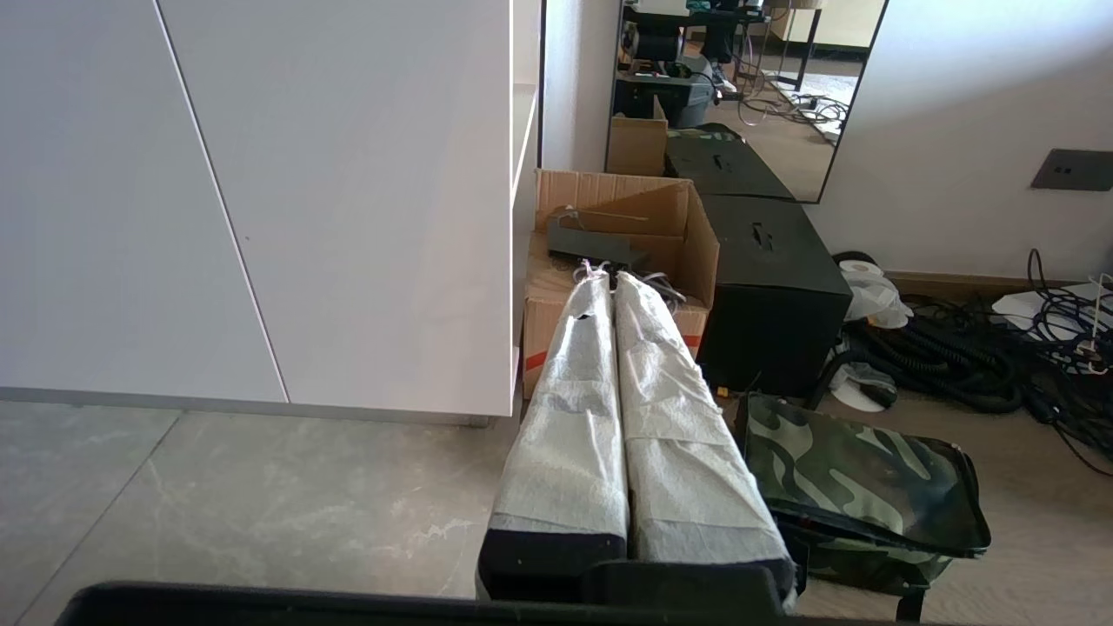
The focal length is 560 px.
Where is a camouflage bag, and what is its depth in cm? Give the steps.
Pixel: (867, 488)
Edges: (836, 582), (876, 428)
Size in pixels = √((876 − 836)² + (582 − 428)²) = 159 px
Real size ≈ 22.6 cm
Depth = focal length × real size ÷ size in pixels = 560 × 22.6 ÷ 159 = 79.6 cm
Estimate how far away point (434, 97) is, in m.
0.60
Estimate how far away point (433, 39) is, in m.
0.57
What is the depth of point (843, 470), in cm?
76.9
